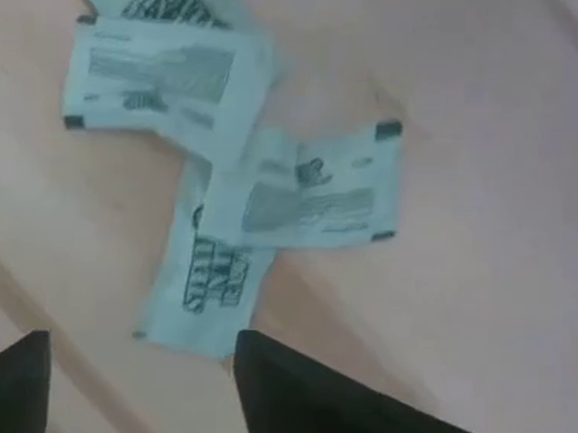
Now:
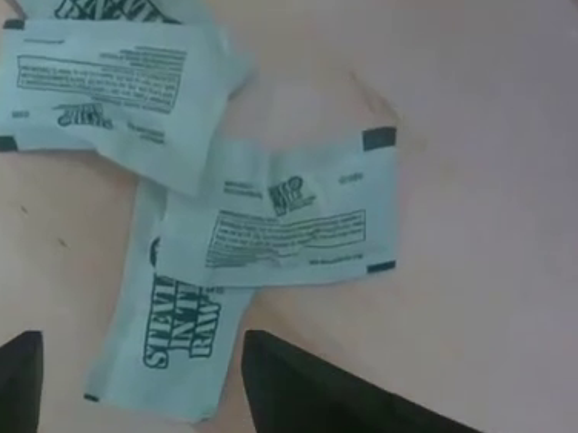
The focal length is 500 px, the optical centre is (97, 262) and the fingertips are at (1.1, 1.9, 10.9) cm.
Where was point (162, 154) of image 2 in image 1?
[210, 135]
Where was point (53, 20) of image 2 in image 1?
[121, 18]
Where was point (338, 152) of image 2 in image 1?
[354, 141]
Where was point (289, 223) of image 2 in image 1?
[310, 197]
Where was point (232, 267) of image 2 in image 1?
[262, 232]
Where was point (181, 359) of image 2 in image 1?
[214, 306]
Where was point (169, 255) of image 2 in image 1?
[211, 220]
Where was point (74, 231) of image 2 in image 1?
[130, 197]
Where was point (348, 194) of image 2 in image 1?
[359, 175]
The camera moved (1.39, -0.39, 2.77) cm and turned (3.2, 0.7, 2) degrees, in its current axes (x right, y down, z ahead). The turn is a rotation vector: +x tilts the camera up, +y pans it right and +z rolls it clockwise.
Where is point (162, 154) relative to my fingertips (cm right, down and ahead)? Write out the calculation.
Same point in image 1: (210, 135)
Lens distortion: small
Corrected for the turn = (210, 135) rotated by (-3.2, -0.7, -2) degrees = (198, 161)
Parallax in x = 198 - 162 = 36 px
Pixels from centre = 198 - 97 = 101 px
Depth = (focal length × move right - pixels from centre × move ahead) / parallax = (500 × 1.39 - 101 × 2.77) / 36 = (695 - 279.77) / 36 = 415.23 / 36 = 11.5 cm
Right of the camera = (x - centre x) × depth / focal length = (162 - 97) × 11.5 / 500 = 1.5 cm
Down from the camera = (y - centre y) × depth / focal length = (154 - 262) × 11.5 / 500 = -2.5 cm
From the fingertips = (right, down, depth) - fingertips = (1.5, -2.5, 11.5) - (1.1, 1.9, 10.9) = (0.4, -4.4, 0.6) cm
Between the fingers? no
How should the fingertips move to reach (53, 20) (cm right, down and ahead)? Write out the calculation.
Same point in image 1: (121, 18)
Lens distortion: small
Corrected for the turn = (121, 18) rotated by (-3.2, -0.7, -2) degrees = (107, 51)
Parallax in x = 107 - 53 = 54 px
Pixels from centre = 107 - 97 = 10 px
Depth = (focal length × move right - pixels from centre × move ahead) / parallax = (500 × 1.39 - 10 × 2.77) / 54 = (695 - 27.7) / 54 = 667.3 / 54 = 12.4 cm
Right of the camera = (x - centre x) × depth / focal length = (53 - 97) × 12.4 / 500 = -1.1 cm
Down from the camera = (y - centre y) × depth / focal length = (20 - 262) × 12.4 / 500 = -6.0 cm
From the fingertips = (right, down, depth) - fingertips = (-1.1, -6.0, 12.4) - (1.1, 1.9, 10.9) = (-2.2, -7.9, 1.5) cm
Between the fingers? no
